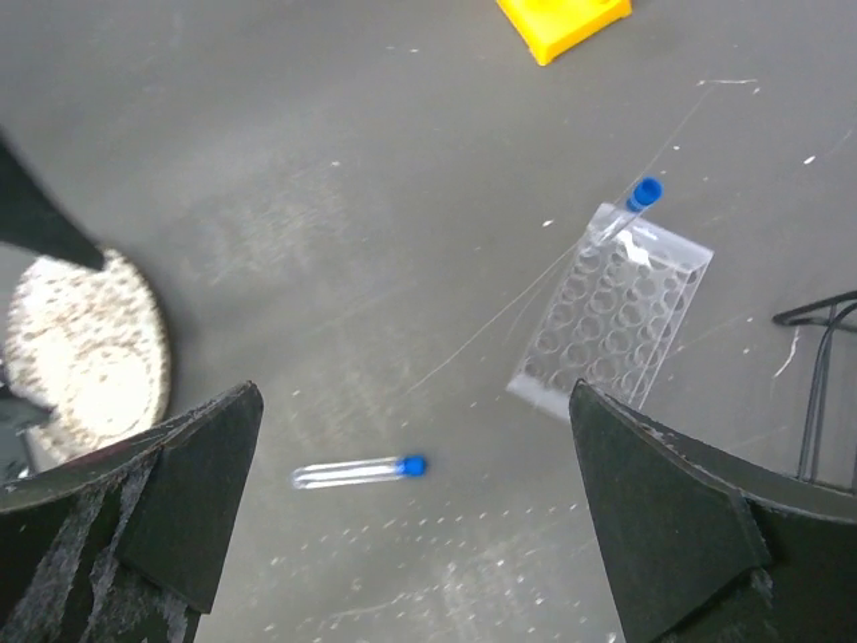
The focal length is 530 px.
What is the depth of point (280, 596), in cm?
34.3
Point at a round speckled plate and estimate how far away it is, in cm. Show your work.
Pixel: (87, 347)
Edges: (9, 375), (161, 320)
Apparent size = sqrt((161 - 9)**2 + (375 - 320)**2) = 162 px
Physical size ~ 11.9 cm
Depth = focal length * physical size / apparent size = 530 * 11.9 / 162 = 38.9 cm
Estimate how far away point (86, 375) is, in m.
0.370
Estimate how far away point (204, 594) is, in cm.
11.1
